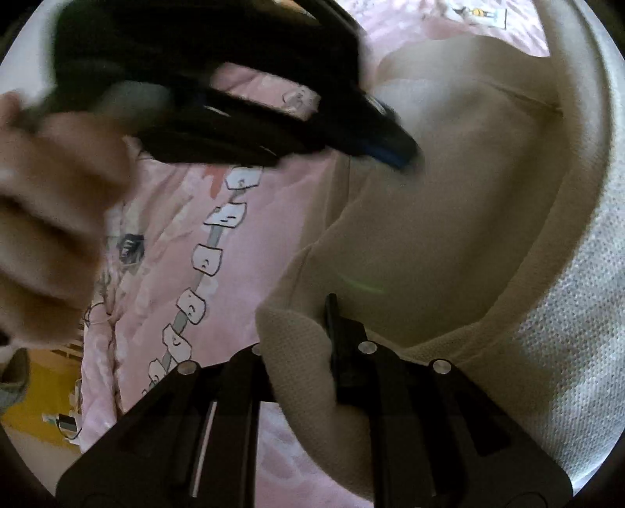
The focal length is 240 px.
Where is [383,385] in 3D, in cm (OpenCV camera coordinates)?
(2.2, 4.3, 6.3)

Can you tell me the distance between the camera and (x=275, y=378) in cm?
7.3

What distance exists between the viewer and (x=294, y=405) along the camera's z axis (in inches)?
2.60

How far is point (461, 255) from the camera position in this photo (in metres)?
0.112

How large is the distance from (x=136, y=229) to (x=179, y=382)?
0.464 m

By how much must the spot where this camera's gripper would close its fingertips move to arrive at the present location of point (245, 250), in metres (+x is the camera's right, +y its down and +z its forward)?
(-0.064, -0.032, 0.098)

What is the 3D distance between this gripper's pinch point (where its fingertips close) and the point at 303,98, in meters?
0.315

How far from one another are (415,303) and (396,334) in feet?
0.067

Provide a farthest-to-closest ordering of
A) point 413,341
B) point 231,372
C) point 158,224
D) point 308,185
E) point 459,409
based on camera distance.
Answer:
point 158,224
point 308,185
point 413,341
point 231,372
point 459,409

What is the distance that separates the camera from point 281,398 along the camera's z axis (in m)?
0.069

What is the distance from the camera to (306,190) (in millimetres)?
217

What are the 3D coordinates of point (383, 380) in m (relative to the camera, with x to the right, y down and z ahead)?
(0.023, 0.043, 0.065)

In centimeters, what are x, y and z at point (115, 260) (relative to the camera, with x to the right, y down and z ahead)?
(-44.0, 3.5, 40.9)

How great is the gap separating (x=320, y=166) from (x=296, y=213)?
51mm

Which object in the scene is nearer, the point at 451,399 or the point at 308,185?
the point at 451,399

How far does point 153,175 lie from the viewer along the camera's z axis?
0.427m

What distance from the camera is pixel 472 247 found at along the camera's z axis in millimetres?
110

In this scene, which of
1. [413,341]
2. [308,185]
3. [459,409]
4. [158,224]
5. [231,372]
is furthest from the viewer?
[158,224]

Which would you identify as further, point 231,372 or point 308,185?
point 308,185

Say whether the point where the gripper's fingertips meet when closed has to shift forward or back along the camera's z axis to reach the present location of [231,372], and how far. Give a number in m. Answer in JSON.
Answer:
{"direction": "back", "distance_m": 0.059}

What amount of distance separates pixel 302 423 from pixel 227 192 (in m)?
0.280

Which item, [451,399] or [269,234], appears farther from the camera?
[269,234]

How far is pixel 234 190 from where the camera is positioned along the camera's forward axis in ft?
0.921

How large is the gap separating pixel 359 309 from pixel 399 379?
0.205 ft

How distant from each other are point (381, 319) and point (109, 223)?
565 mm

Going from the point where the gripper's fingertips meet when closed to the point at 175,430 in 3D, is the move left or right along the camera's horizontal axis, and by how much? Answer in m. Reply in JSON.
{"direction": "left", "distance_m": 0.038}

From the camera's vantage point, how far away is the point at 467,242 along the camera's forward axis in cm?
11.1
